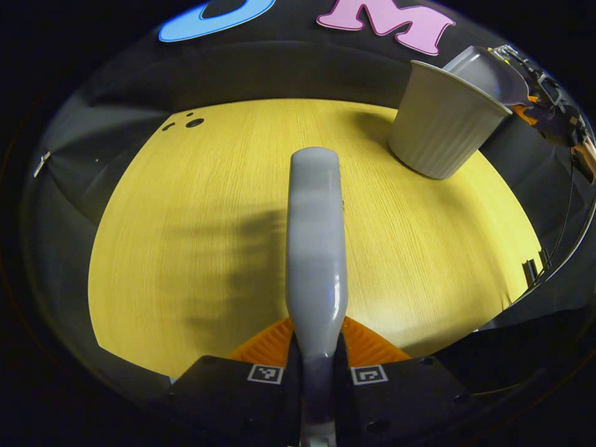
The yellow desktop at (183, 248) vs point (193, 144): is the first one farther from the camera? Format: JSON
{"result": false}
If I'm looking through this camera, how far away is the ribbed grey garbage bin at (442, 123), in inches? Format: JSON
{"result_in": 8.9}
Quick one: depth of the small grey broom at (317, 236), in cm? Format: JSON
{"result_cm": 11.2}
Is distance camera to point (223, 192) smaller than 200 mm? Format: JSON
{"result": false}
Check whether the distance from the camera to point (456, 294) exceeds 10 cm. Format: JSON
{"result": true}
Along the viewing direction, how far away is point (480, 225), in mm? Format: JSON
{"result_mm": 292}
